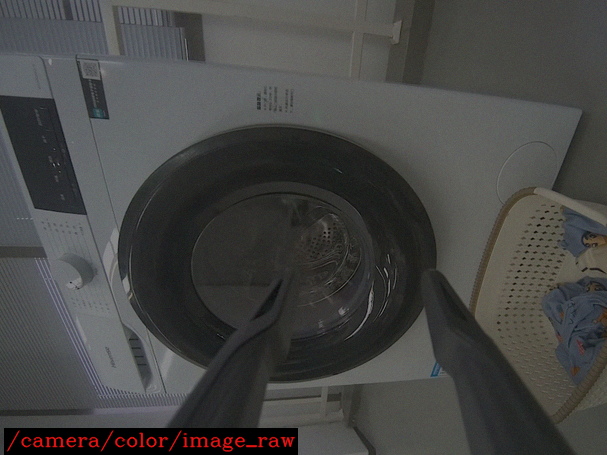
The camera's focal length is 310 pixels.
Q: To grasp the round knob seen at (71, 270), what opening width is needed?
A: about 5.1 centimeters
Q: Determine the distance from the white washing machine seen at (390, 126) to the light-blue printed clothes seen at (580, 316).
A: about 34.5 centimeters
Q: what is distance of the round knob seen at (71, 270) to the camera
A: about 43.2 centimeters
